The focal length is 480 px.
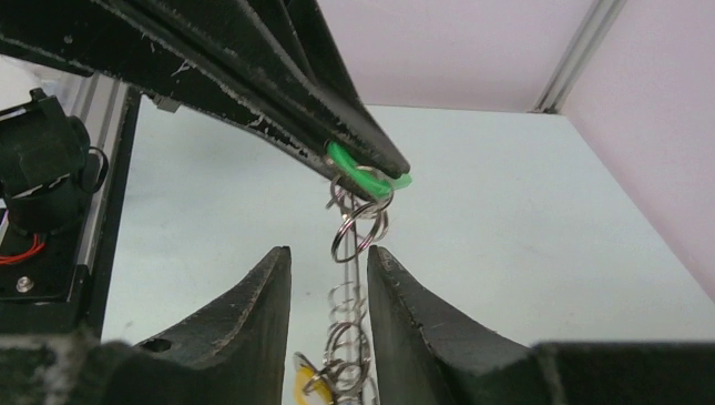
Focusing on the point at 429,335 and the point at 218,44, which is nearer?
the point at 429,335

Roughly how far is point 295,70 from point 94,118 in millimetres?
583

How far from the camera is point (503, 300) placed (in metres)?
0.546

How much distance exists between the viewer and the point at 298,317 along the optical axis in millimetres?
474

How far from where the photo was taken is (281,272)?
0.118m

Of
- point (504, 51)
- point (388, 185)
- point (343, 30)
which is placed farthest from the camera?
point (504, 51)

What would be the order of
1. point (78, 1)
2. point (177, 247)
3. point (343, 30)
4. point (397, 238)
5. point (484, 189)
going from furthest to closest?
point (343, 30) → point (484, 189) → point (397, 238) → point (177, 247) → point (78, 1)

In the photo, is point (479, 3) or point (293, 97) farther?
point (479, 3)

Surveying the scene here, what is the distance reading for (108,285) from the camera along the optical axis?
0.456m

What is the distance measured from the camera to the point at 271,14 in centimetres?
14.6

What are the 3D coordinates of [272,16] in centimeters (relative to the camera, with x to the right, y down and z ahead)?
(-2.7, -5.8, 14.6)

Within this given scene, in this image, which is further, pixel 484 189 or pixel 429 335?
pixel 484 189

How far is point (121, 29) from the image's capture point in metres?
0.115

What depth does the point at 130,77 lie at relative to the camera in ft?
0.397

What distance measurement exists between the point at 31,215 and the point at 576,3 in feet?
2.667

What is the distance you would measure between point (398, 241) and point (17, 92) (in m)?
0.407

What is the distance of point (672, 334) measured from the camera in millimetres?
564

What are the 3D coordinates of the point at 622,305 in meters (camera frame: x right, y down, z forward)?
(0.312, 0.122, 0.578)

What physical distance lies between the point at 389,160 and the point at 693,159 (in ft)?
2.192

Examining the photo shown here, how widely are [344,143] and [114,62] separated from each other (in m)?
0.064

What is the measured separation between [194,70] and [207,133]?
0.536m

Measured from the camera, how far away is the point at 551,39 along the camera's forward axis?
0.817 m

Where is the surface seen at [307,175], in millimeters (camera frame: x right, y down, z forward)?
(-66, -34, 618)
